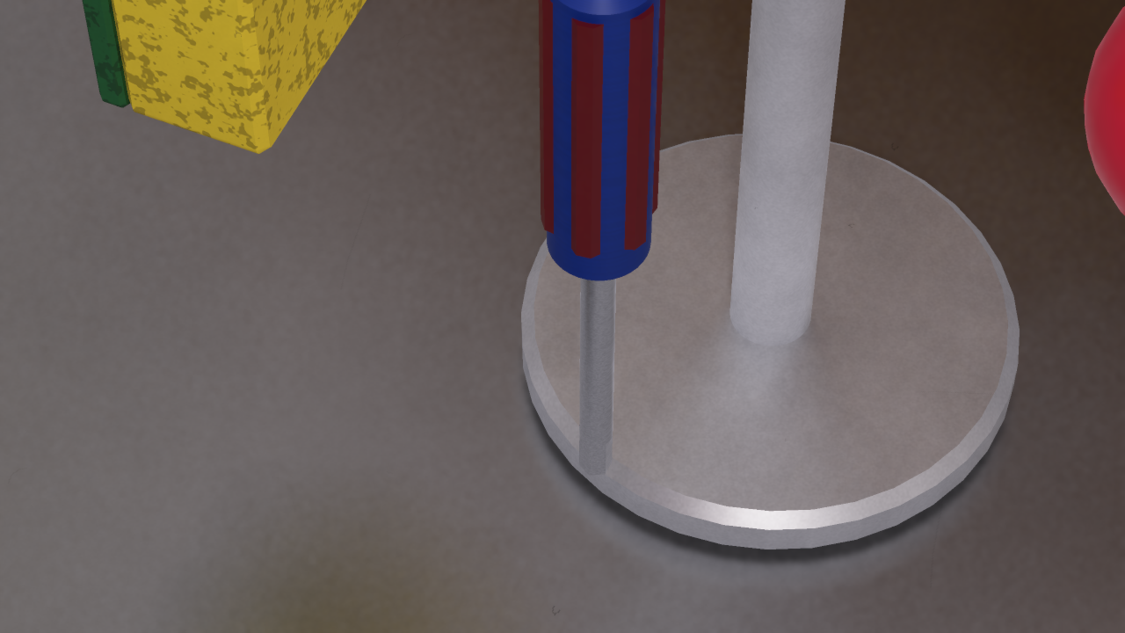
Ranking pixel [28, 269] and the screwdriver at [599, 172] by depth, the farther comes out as pixel [28, 269].
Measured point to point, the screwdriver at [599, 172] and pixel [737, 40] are 11.9 inches apart.
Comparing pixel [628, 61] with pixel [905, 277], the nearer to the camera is pixel [628, 61].
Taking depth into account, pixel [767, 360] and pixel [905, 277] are 1.6 inches apart.
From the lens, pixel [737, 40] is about 29.9 inches away.
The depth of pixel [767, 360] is 26.7 inches.
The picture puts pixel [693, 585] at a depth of 25.9 inches.
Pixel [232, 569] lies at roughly 26.0 inches from the camera.
